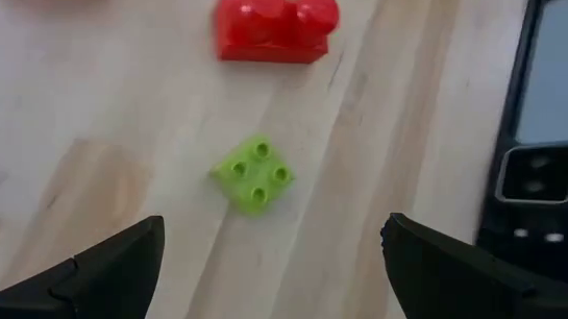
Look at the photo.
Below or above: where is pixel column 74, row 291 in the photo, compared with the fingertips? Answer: In the photo, pixel column 74, row 291 is below the fingertips.
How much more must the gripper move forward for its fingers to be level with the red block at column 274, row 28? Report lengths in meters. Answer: 0.088 m along the approach axis.
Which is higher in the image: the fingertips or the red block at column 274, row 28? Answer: In the image, the red block at column 274, row 28 appears higher than the fingertips.
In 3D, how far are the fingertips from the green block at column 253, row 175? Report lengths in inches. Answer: Looks like 2.5 in.
